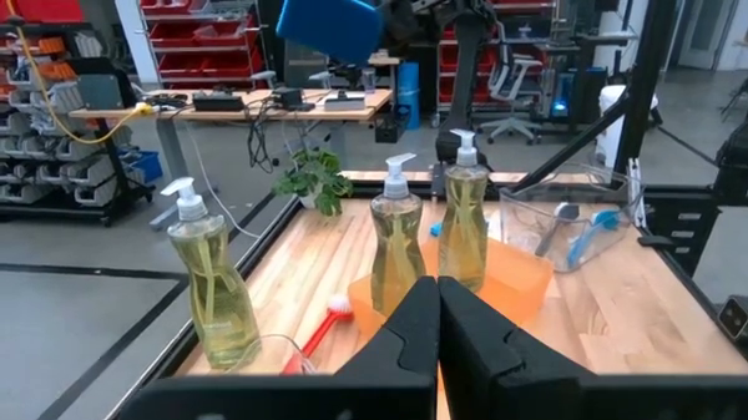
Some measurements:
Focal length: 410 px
If the photo is trimmed a little at a time from the bottom, which of the pump bottle @ (222, 315) or the blue sponge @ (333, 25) gets cut off first?
Answer:
The pump bottle
From the camera's view, is it false that the blue sponge is to the left of the gripper?
Answer:
No
